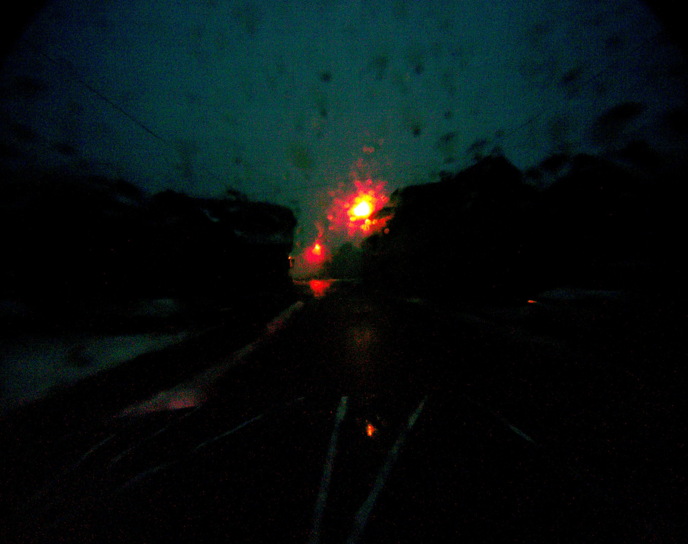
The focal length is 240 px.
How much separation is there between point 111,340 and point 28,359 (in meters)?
1.16

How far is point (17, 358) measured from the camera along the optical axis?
435 cm

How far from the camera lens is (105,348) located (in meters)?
4.98

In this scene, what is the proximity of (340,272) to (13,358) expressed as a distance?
67.3m

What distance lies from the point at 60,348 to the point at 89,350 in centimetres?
70

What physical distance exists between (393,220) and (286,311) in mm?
20526

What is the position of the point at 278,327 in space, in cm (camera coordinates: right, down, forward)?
(-189, 149, 681)

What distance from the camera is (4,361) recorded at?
403cm

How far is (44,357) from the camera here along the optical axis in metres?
4.41

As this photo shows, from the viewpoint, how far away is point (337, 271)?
7102 centimetres

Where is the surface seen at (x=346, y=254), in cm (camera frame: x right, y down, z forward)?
(28, -597, 7104)

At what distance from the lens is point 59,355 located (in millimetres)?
4596

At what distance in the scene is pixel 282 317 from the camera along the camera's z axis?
30.2ft

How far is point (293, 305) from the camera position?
13.0m

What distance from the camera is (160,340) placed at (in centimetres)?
564

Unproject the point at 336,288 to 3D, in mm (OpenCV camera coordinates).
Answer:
(-921, 1535, 26888)

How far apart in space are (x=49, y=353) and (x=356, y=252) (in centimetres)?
6929
